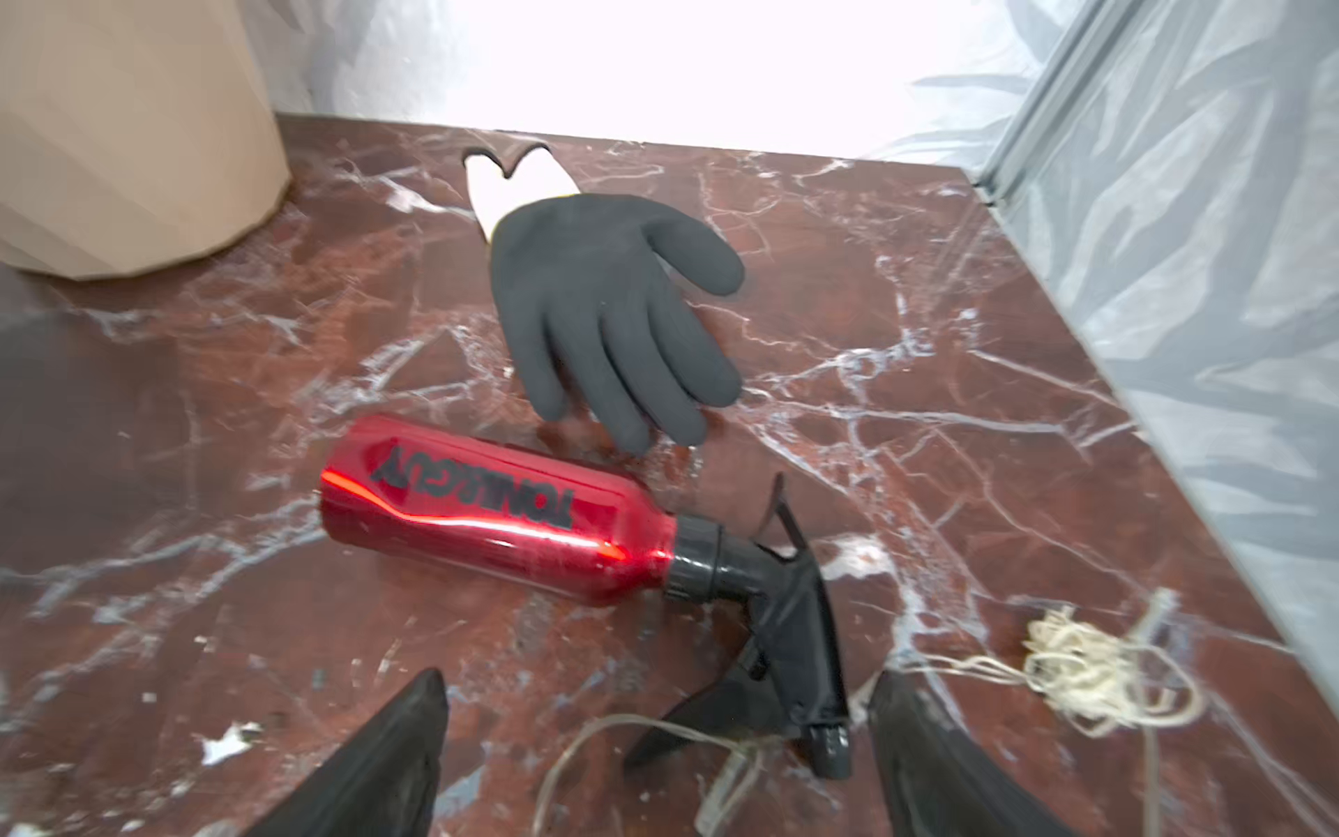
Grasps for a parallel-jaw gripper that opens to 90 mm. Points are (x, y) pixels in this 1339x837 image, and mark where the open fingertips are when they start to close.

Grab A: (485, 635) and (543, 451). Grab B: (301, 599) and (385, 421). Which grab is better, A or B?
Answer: A

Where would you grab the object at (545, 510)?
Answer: [[517, 644], [662, 492]]

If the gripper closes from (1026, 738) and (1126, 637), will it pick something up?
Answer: Yes

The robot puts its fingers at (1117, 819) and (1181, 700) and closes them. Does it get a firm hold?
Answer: No

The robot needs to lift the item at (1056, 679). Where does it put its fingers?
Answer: [[1020, 748], [1110, 608]]

